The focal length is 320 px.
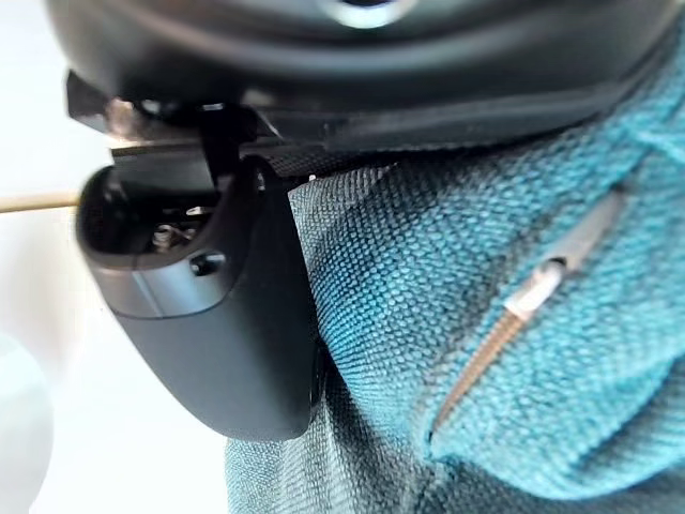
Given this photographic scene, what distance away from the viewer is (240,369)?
2.60 inches

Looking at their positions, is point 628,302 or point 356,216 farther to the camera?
point 356,216

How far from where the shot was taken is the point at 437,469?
2.59 inches

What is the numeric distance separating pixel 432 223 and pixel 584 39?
3.3 centimetres

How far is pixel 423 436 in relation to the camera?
2.47 inches

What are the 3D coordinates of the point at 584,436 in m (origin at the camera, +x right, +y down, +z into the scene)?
(0.039, 0.029, 0.053)

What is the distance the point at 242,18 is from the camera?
0.041 metres

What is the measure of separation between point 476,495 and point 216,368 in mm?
57

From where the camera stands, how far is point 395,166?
2.58 inches

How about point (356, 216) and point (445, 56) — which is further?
point (356, 216)

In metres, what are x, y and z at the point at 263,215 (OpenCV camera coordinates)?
(-0.017, -0.009, 0.062)

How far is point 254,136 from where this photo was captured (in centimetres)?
6.2

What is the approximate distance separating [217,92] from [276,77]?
1.0 centimetres

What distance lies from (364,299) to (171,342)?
0.037 metres

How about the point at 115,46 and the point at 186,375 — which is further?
the point at 186,375

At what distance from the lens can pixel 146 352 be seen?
0.062 meters

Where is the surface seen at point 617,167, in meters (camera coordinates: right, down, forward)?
(0.040, -0.014, 0.048)

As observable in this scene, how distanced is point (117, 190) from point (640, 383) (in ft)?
0.318

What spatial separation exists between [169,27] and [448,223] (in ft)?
0.167

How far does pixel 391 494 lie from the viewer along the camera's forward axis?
70 mm

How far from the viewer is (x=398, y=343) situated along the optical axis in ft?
0.207
